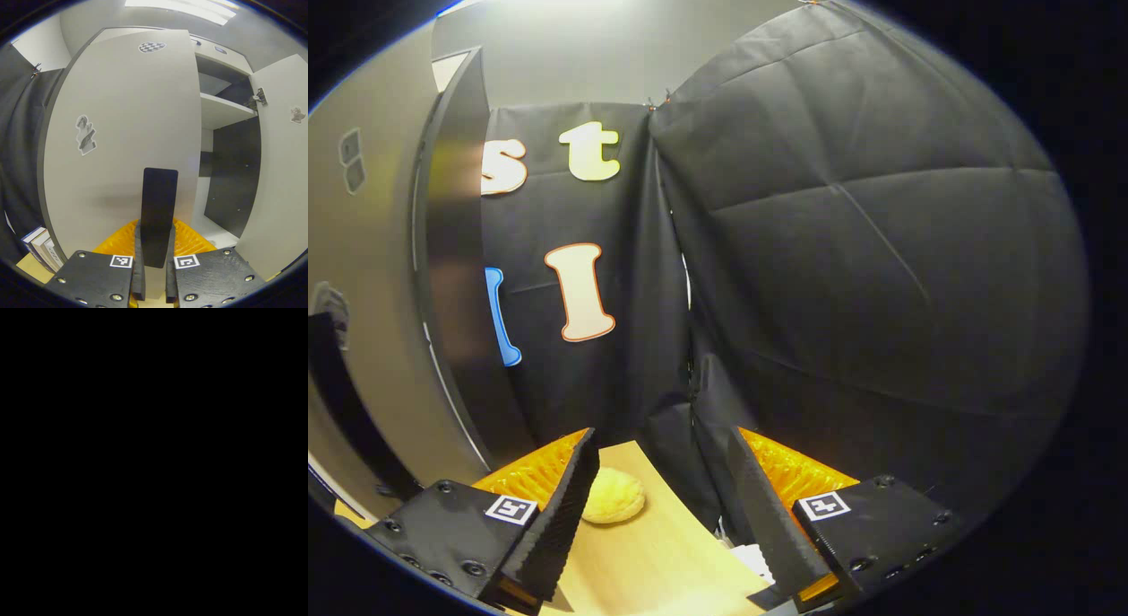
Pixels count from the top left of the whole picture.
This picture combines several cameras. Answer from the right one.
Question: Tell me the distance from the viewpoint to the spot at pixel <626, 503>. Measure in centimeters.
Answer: 47 centimeters

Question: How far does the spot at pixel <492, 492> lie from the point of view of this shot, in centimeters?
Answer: 6 centimeters

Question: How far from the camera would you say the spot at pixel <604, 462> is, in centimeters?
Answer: 69 centimeters

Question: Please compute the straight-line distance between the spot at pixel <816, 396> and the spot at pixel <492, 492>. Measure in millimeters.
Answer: 579 millimeters

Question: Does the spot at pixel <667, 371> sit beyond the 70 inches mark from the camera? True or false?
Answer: false

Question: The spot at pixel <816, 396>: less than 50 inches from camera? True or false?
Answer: true

